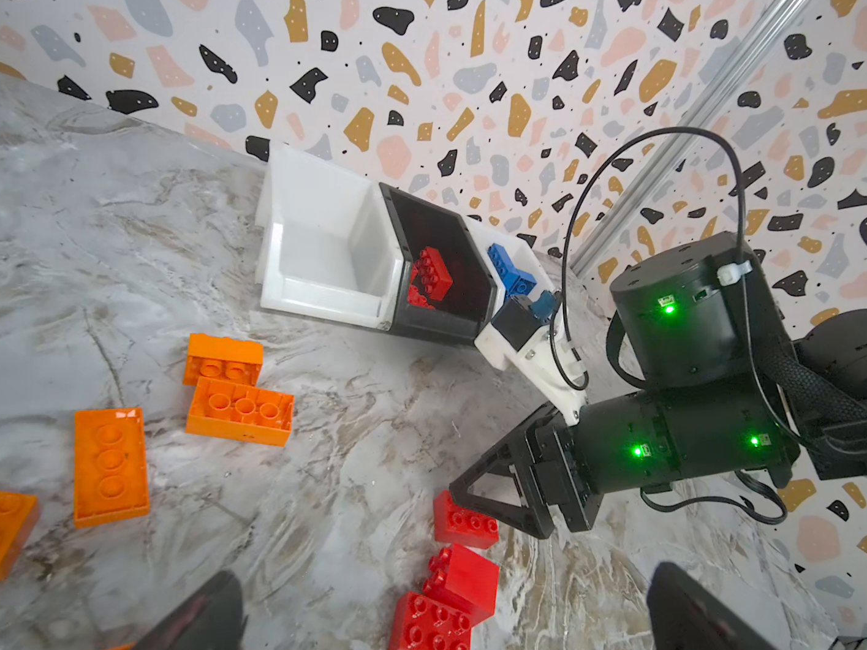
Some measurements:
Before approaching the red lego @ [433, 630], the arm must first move 5 millimetres to the left and 169 millimetres down.
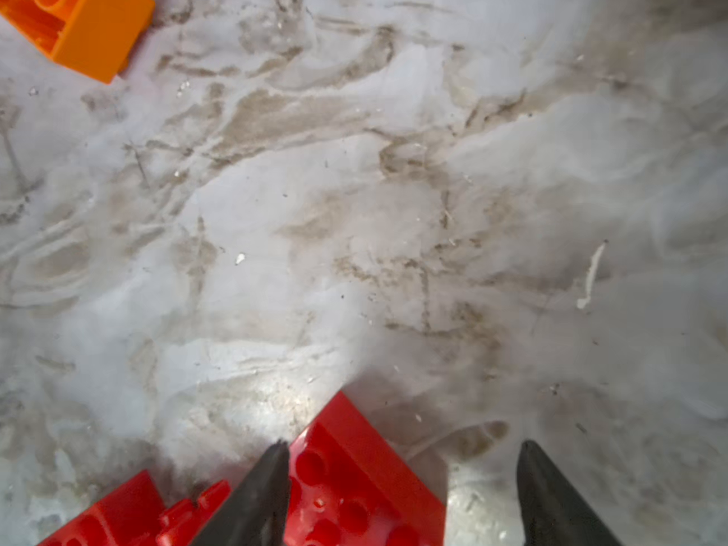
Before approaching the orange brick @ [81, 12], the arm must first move 94 millimetres to the left and 96 millimetres up.
